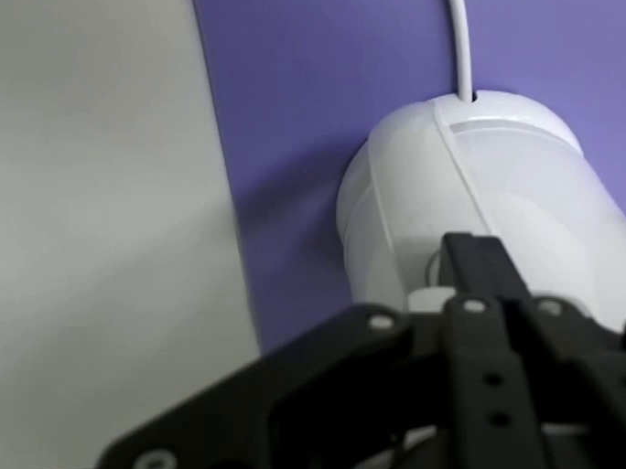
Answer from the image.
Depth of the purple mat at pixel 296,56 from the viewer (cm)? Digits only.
31.2
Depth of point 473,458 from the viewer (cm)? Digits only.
8.0
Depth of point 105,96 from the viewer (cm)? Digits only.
32.3
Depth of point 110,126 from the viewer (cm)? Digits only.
33.3
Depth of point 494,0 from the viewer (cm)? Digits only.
29.7
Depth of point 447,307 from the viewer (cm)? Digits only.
12.8
